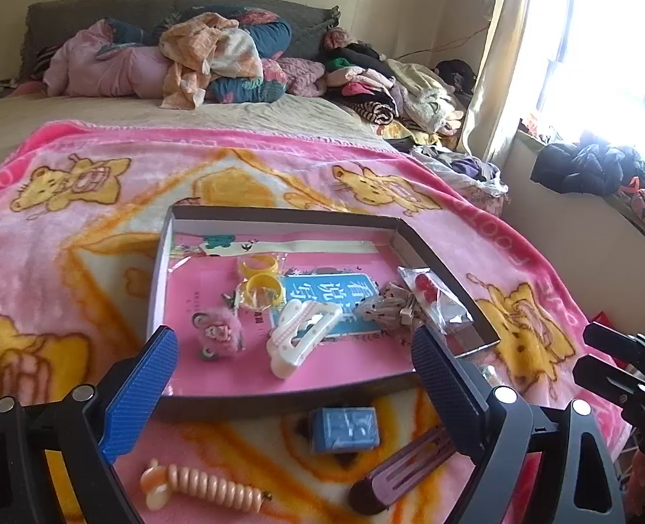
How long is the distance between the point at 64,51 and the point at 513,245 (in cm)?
204.6

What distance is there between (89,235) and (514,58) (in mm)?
2066

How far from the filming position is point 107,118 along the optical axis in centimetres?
69.2

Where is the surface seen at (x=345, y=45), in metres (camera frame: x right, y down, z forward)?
(0.180, -1.379, 1.640)

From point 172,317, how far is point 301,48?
2013mm

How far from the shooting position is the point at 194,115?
0.800m

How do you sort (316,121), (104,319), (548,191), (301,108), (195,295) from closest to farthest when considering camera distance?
(104,319) < (195,295) < (316,121) < (301,108) < (548,191)

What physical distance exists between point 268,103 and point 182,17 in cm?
72.1

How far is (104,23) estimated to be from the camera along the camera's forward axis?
3.422 feet

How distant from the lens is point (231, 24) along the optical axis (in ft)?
3.045

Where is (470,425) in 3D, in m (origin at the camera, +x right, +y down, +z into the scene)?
(0.040, 0.043, 0.068)

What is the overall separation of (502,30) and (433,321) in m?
2.010

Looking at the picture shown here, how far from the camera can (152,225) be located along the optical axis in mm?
333

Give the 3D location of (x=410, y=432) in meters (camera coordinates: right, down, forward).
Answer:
(0.073, 0.138, 0.217)

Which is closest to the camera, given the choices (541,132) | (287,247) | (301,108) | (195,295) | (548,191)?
(195,295)

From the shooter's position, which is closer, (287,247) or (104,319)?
(104,319)

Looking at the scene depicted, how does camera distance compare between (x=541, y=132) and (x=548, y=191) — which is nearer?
(x=548, y=191)

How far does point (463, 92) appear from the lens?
5.669ft

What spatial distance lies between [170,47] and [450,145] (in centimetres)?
161.6

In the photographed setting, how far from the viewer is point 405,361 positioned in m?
0.268

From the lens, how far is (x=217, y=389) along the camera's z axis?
0.201 metres

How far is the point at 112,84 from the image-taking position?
0.857 metres

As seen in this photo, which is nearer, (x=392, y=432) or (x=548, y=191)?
(x=392, y=432)
